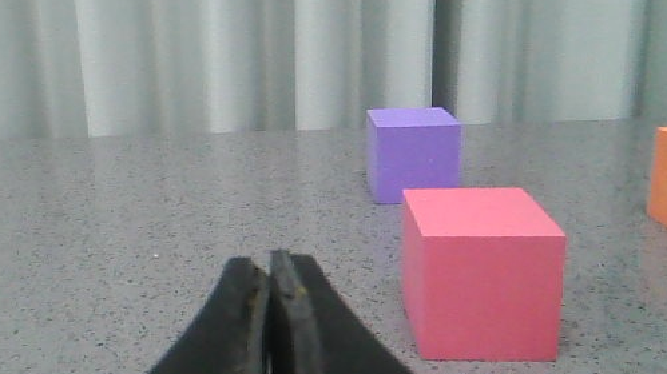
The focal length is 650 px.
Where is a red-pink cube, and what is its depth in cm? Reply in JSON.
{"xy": [484, 253], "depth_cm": 28.2}
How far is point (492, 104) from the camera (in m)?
0.72
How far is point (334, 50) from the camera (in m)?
0.71
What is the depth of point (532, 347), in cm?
29.3
